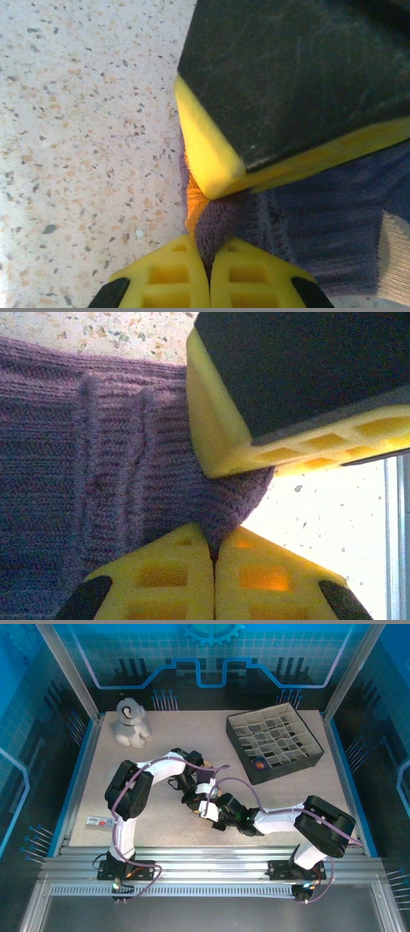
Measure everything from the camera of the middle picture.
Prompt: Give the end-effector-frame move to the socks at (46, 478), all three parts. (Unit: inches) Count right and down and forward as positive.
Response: [-2.0, -0.6, 0.4]

